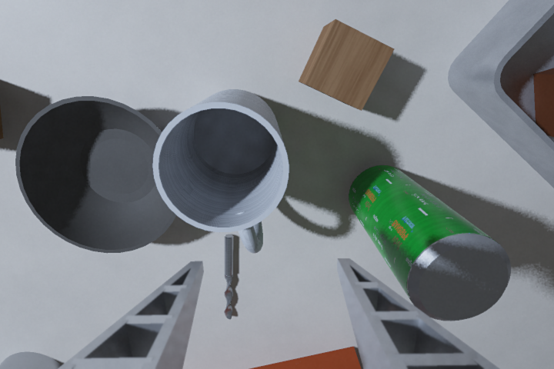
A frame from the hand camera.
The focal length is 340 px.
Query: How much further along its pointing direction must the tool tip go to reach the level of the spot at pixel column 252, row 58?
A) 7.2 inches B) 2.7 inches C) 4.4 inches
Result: A)
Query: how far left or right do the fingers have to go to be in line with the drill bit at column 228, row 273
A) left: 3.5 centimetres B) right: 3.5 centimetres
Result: A)
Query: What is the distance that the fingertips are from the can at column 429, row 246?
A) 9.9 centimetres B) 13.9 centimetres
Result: A)
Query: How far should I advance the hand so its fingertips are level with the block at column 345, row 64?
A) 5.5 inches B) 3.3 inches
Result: A)
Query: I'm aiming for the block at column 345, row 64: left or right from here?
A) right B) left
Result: A)
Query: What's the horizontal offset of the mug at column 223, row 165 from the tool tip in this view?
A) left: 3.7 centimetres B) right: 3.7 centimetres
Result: A)
